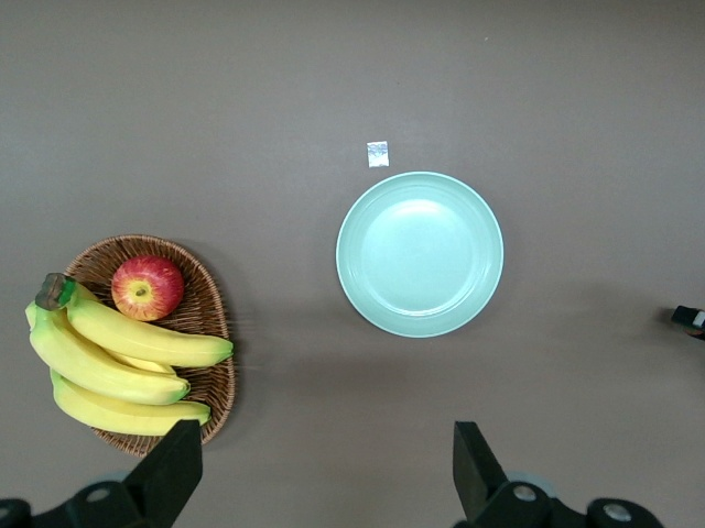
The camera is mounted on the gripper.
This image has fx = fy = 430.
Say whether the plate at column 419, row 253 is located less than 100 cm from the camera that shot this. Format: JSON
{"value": true}
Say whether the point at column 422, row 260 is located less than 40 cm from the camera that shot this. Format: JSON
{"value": false}
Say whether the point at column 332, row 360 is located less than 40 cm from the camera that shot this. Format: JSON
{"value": false}
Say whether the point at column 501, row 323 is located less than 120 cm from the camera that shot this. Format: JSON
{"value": true}
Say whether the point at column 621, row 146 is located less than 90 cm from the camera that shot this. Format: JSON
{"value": true}
